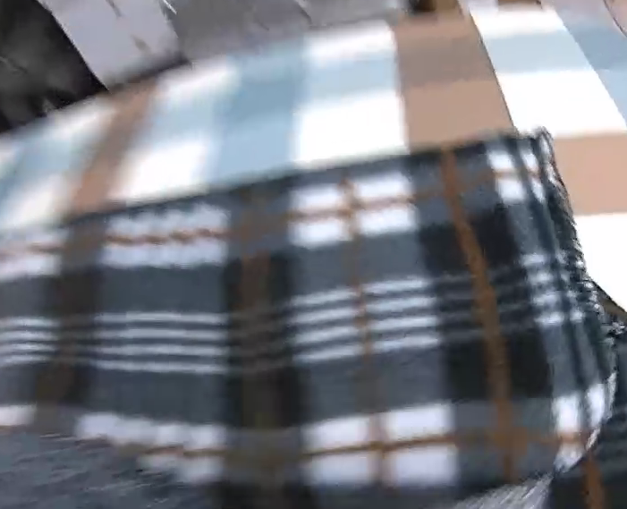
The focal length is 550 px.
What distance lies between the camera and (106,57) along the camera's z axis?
4.048ft

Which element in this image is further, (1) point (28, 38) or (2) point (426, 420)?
(1) point (28, 38)

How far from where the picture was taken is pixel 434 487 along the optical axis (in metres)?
0.144

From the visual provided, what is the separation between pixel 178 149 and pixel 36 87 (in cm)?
124.9

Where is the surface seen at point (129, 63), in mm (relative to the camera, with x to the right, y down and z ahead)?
(-441, -489, 1258)

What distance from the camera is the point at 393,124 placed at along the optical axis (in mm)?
305

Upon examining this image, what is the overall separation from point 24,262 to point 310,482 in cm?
16.1

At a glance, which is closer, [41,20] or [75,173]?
[75,173]

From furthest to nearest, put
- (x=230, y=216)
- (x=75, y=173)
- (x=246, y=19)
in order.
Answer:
(x=246, y=19), (x=75, y=173), (x=230, y=216)

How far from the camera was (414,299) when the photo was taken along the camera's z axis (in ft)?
0.567

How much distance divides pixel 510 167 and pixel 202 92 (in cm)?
27.1

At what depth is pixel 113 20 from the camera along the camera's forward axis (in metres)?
1.154

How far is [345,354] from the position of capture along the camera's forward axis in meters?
0.171

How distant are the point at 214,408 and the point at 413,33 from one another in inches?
11.74

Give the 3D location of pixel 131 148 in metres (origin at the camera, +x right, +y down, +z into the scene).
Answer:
(-0.128, -0.079, 0.375)

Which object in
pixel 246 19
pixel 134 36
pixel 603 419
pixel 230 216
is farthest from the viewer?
pixel 134 36

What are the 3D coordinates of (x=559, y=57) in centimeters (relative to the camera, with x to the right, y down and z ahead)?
(15.1, -12.8, 30.5)

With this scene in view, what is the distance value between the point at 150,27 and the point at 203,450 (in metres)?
1.236

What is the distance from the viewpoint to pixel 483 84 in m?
0.306

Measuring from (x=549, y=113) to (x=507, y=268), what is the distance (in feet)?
0.494

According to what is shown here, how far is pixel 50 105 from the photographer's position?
4.556 ft

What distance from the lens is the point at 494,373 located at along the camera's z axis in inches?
6.07
